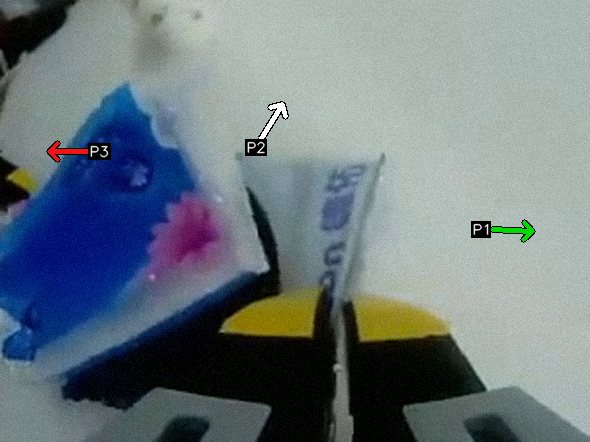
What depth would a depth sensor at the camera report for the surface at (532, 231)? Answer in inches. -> 5.0
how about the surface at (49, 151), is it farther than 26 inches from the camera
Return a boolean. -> False
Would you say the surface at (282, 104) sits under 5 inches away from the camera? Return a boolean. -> False
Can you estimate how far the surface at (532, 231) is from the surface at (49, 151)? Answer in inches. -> 13.4
